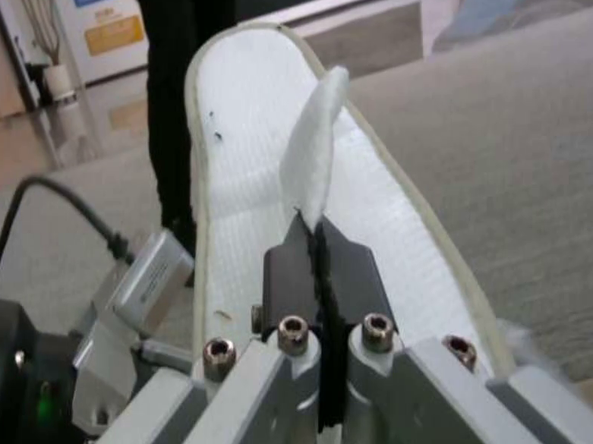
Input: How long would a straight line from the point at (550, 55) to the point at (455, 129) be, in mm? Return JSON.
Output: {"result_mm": 880}
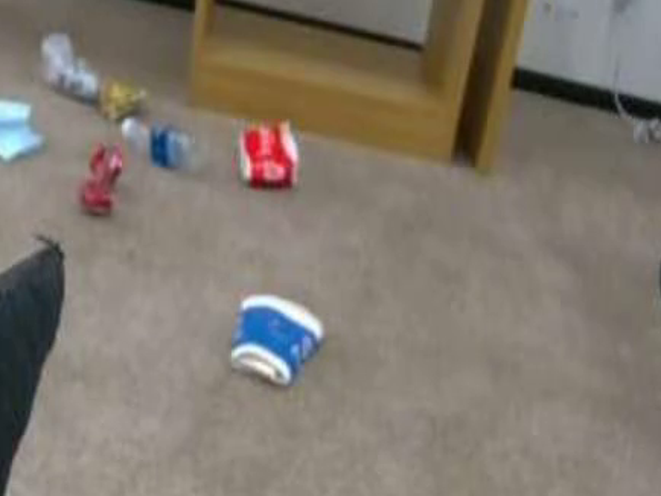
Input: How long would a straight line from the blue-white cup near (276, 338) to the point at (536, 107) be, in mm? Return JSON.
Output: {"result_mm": 1409}
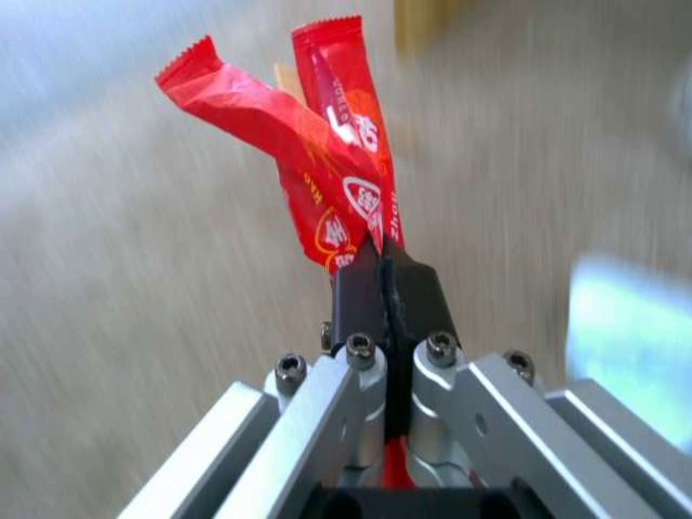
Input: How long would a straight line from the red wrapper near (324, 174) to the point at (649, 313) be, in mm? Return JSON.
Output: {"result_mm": 241}
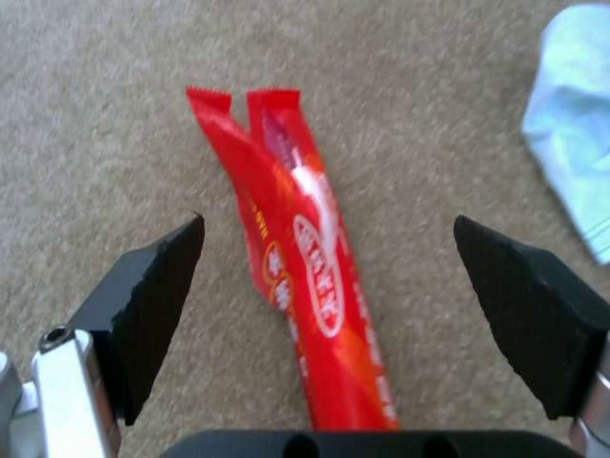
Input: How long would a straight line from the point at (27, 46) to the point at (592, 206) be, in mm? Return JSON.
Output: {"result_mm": 407}
